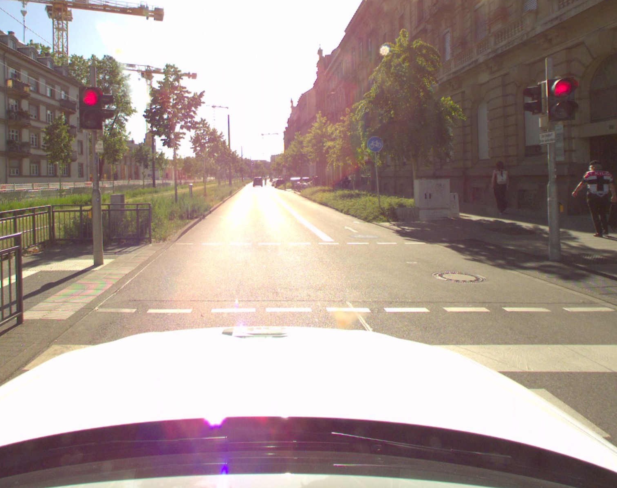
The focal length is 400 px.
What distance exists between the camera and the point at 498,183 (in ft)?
50.6

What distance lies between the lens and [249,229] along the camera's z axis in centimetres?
1209

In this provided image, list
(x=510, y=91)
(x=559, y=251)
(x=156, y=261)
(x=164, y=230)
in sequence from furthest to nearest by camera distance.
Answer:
(x=510, y=91)
(x=164, y=230)
(x=559, y=251)
(x=156, y=261)

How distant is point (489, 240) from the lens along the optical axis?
10103mm

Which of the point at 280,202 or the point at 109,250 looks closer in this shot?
the point at 109,250

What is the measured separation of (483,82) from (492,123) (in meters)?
2.04

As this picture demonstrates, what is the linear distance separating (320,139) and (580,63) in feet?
76.0

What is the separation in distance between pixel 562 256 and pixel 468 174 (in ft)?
43.9

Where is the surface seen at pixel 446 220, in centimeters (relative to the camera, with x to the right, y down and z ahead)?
(454, -88, 1438)

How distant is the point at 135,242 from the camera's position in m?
9.38

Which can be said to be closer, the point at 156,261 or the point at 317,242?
the point at 156,261

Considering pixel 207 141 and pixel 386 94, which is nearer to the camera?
pixel 386 94

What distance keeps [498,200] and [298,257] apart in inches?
412

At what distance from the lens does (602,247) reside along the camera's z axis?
8979 mm

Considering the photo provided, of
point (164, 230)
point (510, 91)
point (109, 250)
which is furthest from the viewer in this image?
point (510, 91)

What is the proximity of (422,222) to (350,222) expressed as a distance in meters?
2.33

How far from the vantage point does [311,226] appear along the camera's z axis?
13.0 m

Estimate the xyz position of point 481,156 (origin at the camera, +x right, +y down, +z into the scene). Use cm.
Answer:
(816, -425, 2013)

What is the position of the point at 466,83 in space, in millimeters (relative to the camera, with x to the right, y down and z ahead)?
(7614, -7768, 19749)

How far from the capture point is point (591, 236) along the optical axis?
33.4 feet

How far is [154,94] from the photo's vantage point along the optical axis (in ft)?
47.6

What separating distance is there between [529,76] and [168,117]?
1420 centimetres

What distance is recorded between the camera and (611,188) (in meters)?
10.0
